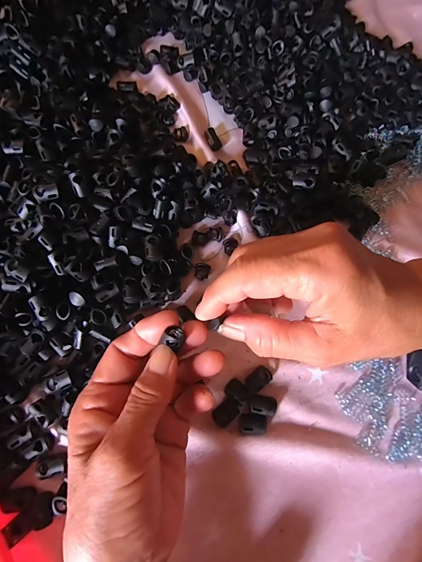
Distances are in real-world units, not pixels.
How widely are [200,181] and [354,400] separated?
0.219 meters

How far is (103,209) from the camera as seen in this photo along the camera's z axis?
0.252 meters

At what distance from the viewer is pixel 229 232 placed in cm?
28.0

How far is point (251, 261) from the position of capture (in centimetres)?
16.1

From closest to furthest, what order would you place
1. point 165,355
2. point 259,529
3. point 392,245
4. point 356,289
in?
point 356,289
point 165,355
point 259,529
point 392,245

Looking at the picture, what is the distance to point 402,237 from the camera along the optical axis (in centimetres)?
27.7

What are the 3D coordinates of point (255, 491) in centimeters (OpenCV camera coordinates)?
(3.2, 15.3, 22.2)

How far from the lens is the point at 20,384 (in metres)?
0.229

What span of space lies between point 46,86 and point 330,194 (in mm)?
269

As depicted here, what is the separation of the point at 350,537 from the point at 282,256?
21.0cm

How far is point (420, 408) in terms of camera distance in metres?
0.238

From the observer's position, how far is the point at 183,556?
0.673ft

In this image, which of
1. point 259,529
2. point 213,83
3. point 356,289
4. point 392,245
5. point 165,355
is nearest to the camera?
point 356,289

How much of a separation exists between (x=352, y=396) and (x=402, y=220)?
0.165 metres

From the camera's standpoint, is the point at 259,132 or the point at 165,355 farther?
the point at 259,132

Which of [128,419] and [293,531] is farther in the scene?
[293,531]

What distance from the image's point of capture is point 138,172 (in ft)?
0.864

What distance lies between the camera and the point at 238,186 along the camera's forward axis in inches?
10.65

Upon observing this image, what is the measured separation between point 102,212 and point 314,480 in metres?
0.261

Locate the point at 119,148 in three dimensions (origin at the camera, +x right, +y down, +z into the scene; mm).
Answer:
(-80, -116, 271)

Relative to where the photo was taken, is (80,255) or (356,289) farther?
(80,255)

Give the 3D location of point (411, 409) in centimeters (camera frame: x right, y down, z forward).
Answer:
(15.5, 9.9, 23.8)

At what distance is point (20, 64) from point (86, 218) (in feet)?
0.566
